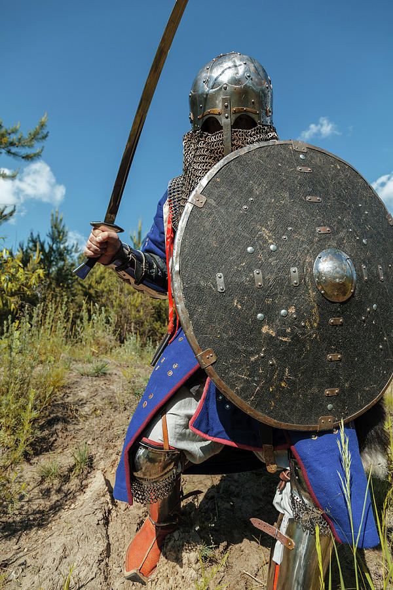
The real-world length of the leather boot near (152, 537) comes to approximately 1.0 ft.
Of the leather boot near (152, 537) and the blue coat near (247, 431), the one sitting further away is the leather boot.
